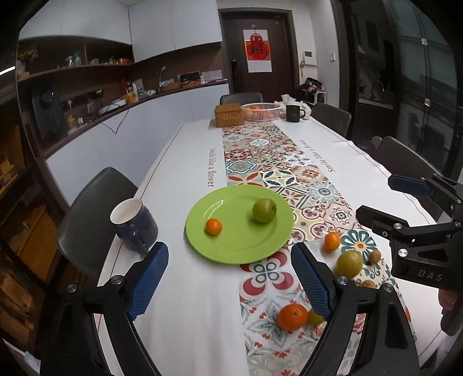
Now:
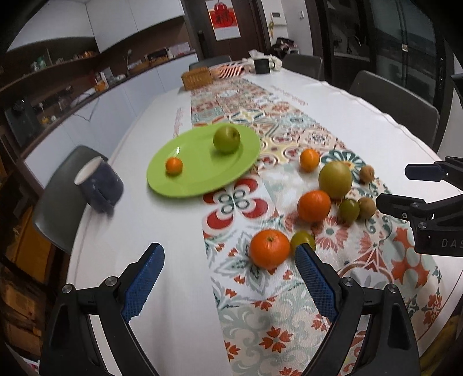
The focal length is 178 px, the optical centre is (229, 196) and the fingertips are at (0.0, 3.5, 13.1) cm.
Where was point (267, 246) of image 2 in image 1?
[292, 317]
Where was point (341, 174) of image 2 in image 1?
[355, 263]
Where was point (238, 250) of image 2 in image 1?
[267, 314]
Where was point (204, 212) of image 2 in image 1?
[241, 278]
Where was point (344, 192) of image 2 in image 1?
[354, 275]
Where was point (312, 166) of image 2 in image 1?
[333, 248]
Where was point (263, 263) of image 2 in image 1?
[287, 328]
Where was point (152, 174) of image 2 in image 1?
[191, 229]
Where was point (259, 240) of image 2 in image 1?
[287, 312]
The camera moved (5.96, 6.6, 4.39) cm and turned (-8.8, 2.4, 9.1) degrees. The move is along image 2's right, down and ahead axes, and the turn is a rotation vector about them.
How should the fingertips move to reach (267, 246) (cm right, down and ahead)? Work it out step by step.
In image 1: (292, 317)
Lens distortion: too large to triangulate
Estimated depth ≈ 16.0 cm
Right of the camera = (x - centre x) × depth / focal length = (267 - 229) × 16.0 / 178 = 3.4 cm
Down from the camera = (y - centre y) × depth / focal length = (246 - 196) × 16.0 / 178 = 4.5 cm
From the fingertips = (right, down, depth) - fingertips = (3.4, 4.5, 16.0) - (0.0, 3.5, 13.1) = (3.4, 1.0, 2.9) cm
If I closed now, would that point be between the fingertips? no
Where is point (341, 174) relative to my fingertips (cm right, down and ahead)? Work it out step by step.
In image 1: (355, 263)
Lens distortion: too large to triangulate
Estimated depth ≈ 18.5 cm
Right of the camera ≈ 13.6 cm
Down from the camera ≈ -2.7 cm
From the fingertips = (right, down, depth) - fingertips = (13.6, -2.7, 18.5) - (0.0, 3.5, 13.1) = (13.6, -6.2, 5.4) cm
If I closed now, would that point be between the fingertips? no
